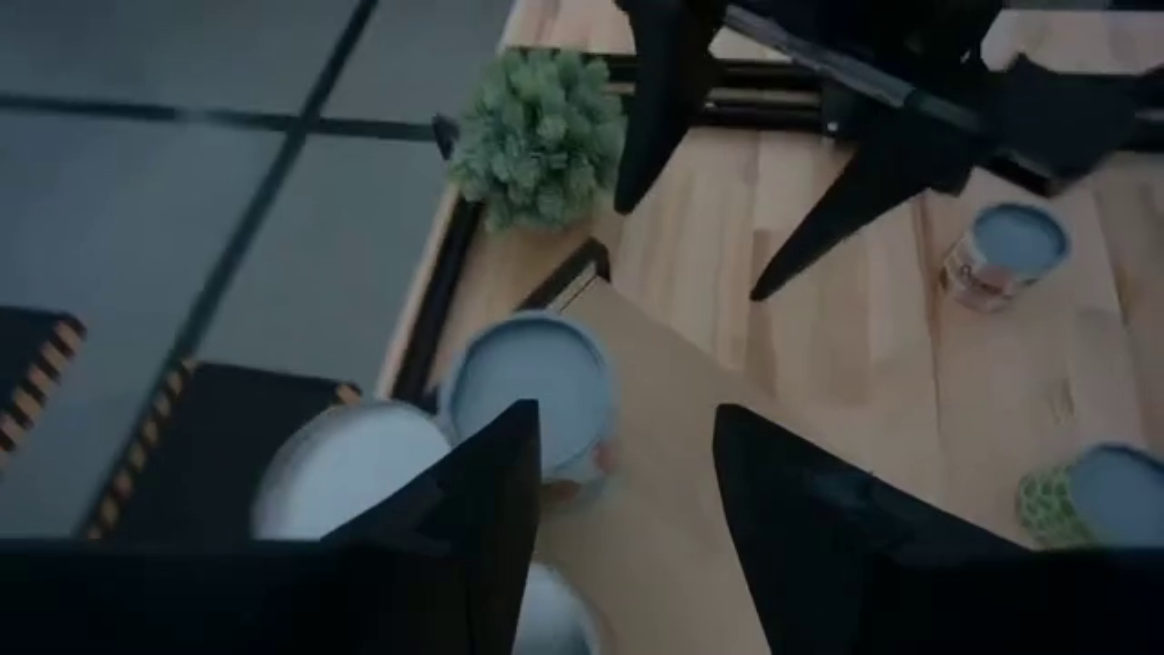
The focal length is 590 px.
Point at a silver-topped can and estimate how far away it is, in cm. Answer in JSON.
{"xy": [1012, 246], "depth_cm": 41.9}
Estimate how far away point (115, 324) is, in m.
1.58
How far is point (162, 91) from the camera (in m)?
2.03
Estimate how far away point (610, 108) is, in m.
0.45
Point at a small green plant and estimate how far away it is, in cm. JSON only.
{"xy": [539, 144], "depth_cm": 42.0}
